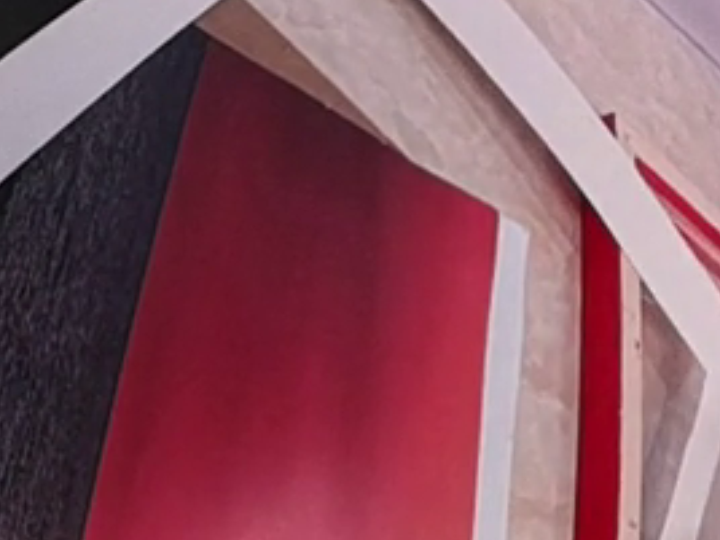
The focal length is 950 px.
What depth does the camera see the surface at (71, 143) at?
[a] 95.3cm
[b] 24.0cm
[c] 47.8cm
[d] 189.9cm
b
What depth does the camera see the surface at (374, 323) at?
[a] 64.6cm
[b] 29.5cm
b
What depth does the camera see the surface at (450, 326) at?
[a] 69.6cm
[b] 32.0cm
b
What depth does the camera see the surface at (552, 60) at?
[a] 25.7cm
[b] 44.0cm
b
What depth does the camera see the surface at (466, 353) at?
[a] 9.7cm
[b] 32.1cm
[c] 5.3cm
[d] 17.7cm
b
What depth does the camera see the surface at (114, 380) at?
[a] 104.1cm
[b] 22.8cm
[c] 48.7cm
b
